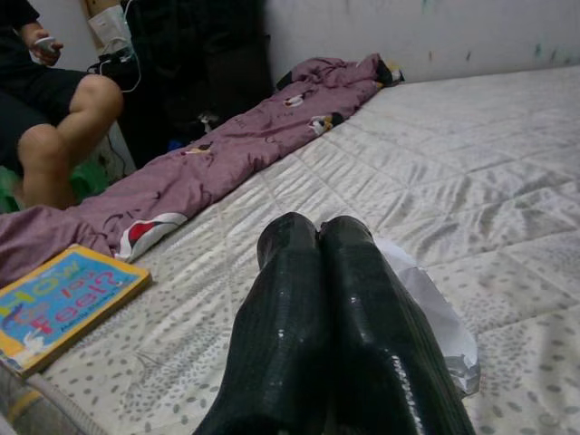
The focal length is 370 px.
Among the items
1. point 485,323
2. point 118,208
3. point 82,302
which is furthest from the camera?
point 118,208

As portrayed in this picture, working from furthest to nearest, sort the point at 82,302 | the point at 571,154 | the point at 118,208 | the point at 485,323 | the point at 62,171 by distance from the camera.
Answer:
the point at 62,171 > the point at 118,208 > the point at 571,154 > the point at 82,302 > the point at 485,323

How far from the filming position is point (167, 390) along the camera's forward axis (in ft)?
1.046

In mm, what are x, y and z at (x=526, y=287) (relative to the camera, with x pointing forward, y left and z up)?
(335, -218, -67)

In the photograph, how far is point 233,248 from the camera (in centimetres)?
51.9

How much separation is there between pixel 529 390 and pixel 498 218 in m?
0.241

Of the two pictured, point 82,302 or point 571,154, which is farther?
point 571,154

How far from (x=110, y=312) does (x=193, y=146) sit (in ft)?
2.265

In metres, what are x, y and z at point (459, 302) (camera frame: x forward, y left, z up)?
(0.336, -0.157, -0.080)

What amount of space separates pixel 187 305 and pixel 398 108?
0.824 meters

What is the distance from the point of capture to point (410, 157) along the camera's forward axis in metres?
0.680

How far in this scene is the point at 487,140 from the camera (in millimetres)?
672

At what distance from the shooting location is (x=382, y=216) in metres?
0.508

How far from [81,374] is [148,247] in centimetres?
24.0

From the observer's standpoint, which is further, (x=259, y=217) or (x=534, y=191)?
(x=259, y=217)

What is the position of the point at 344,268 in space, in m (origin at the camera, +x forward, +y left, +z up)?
(0.070, -0.011, -0.010)

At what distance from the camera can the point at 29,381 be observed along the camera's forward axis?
1.206ft

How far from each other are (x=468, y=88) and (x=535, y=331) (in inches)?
36.85

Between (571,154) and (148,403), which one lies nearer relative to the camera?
(148,403)

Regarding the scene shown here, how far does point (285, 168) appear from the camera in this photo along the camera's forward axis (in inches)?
30.71

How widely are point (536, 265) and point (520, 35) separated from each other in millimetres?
1017

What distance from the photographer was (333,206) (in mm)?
570

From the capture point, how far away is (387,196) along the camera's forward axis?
55.8cm
